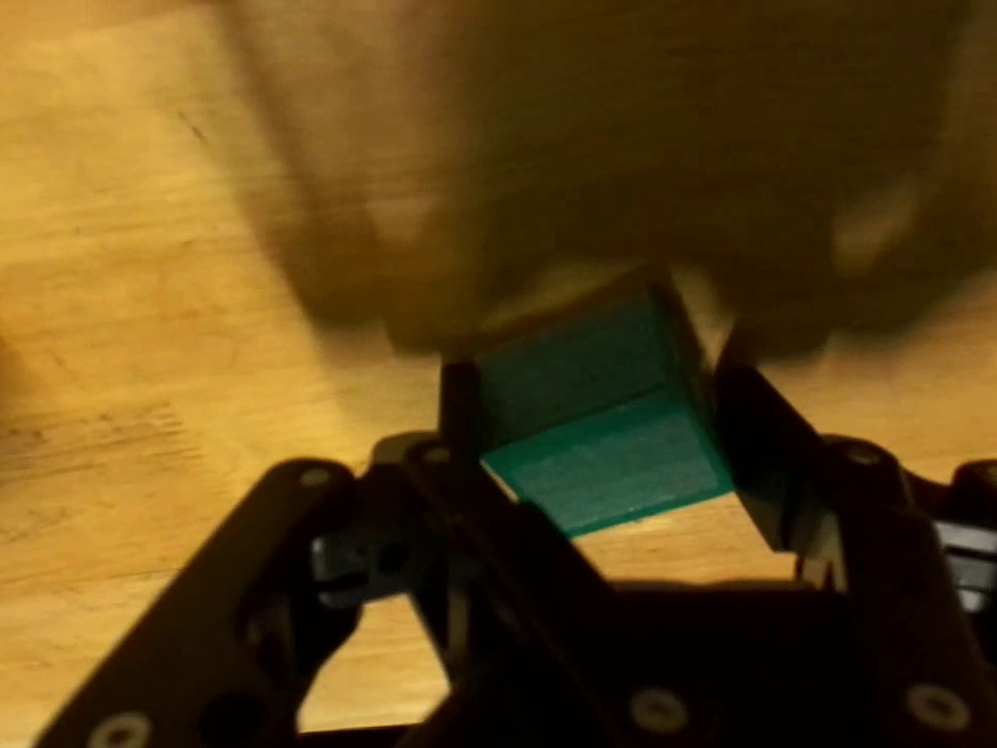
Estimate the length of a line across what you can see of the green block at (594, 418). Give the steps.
Actual span ≈ 4.2 cm
Edge pixels: (566, 322), (625, 523)
Apparent span = √((625 - 566)² + (523 - 322)²) = 209 px
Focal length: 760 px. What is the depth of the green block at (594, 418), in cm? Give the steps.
Depth = focal length × actual span / apparent span = 760 × 4.2 / 209 = 15.3 cm
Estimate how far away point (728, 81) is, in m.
0.116
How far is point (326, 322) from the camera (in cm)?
15.0
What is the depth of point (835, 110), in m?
0.120
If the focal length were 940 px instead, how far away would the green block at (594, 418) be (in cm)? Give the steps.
Depth = focal length × actual span / apparent span = 940 × 4.2 / 209 = 18.9 cm
